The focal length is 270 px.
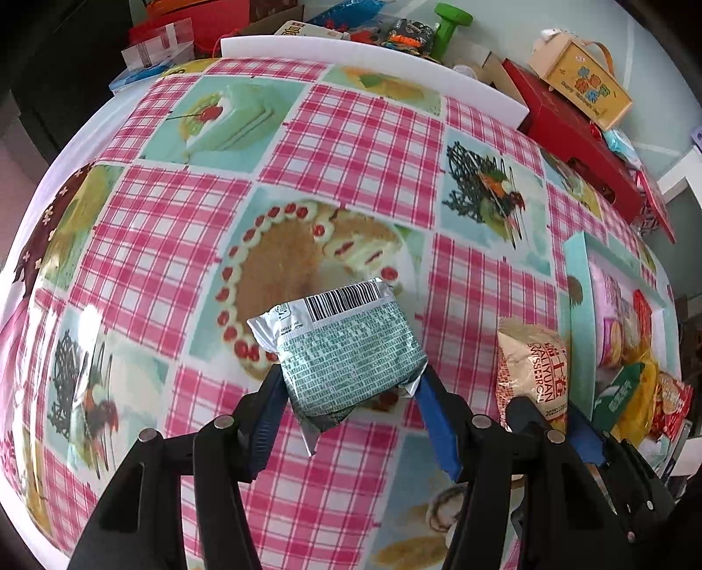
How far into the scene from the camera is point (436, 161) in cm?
18.9

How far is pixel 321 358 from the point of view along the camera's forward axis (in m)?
0.10

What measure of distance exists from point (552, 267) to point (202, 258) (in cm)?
26.9

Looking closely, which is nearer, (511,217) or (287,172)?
(287,172)

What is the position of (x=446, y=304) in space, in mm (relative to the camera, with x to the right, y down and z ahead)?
(59, 2, 158)

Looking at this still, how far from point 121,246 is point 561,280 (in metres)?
0.35

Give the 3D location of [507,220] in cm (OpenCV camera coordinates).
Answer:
(13.1, -6.7, 18.9)

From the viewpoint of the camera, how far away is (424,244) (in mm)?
167

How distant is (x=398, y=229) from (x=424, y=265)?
2.9 centimetres

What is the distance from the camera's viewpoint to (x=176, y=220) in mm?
145

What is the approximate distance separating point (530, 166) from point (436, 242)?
17.3 cm

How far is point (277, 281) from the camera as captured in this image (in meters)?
0.14

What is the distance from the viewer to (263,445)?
3.06 inches

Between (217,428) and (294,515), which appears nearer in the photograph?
(217,428)

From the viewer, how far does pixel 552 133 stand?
260mm

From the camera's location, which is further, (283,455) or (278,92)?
(278,92)

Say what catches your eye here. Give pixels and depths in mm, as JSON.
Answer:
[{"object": "silver-green packet", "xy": [346, 350], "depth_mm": 107}, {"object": "checked tablecloth", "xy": [351, 145], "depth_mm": 180}]

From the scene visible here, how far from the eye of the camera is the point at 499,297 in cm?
16.7
